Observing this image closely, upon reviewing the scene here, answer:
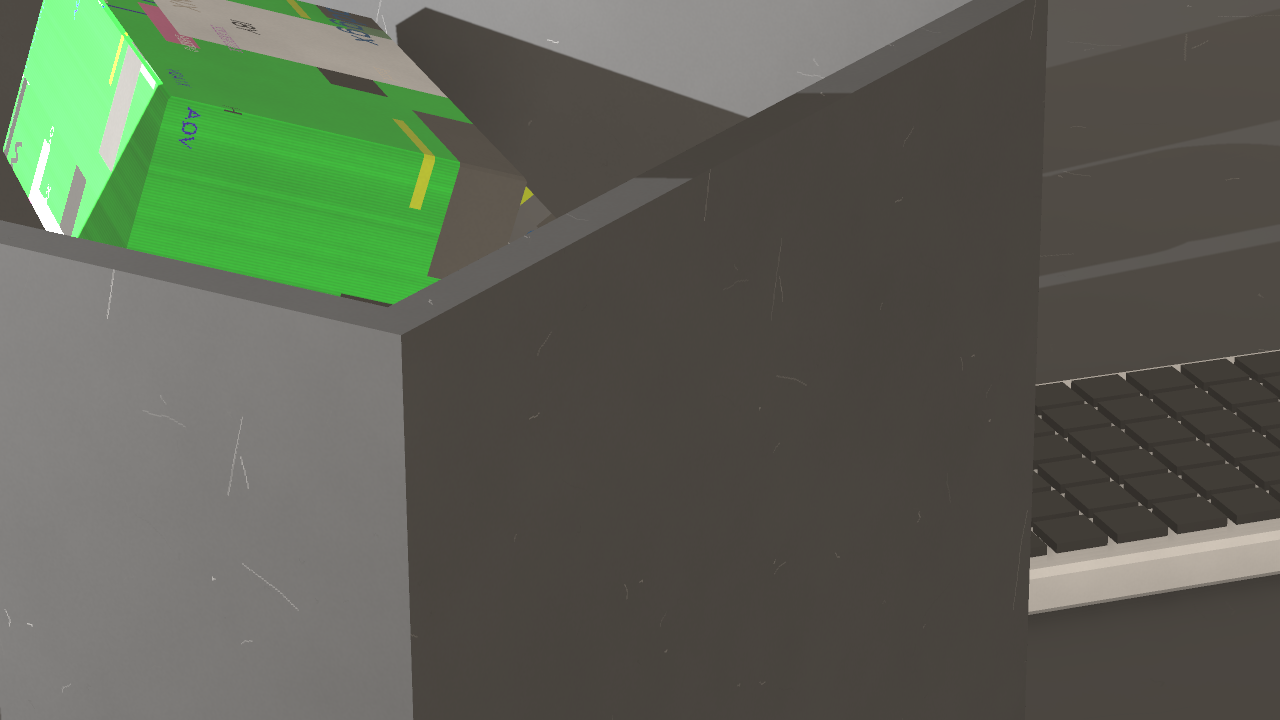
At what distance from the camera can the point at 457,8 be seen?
99.0 centimetres

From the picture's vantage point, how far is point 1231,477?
1.15m

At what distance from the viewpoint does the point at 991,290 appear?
0.91 m

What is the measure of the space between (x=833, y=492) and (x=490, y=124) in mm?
179

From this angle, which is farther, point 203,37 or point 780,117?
point 203,37

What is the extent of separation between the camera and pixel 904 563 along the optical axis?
0.90 metres

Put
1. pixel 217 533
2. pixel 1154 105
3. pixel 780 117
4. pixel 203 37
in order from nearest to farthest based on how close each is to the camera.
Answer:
1. pixel 217 533
2. pixel 780 117
3. pixel 203 37
4. pixel 1154 105

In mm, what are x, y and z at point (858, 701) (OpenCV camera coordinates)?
(50, 78, 895)

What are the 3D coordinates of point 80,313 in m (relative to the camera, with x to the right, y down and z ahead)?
(-0.107, -0.009, 0.745)

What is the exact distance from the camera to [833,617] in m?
0.88

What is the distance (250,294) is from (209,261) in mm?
130

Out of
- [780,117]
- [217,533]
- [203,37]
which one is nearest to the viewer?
[217,533]

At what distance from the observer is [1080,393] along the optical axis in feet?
4.00

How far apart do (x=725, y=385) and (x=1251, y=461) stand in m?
0.39

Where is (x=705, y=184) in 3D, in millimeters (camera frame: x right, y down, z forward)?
(13, -35, 788)

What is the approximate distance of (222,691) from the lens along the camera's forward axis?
75.7 cm

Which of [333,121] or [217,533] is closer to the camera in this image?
[217,533]

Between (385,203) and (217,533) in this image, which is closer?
(217,533)

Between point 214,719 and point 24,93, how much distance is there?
261 millimetres

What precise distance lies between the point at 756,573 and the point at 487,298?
0.452 feet

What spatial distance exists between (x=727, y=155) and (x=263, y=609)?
13.7 centimetres

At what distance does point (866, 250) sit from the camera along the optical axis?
855 millimetres

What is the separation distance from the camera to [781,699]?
861 mm
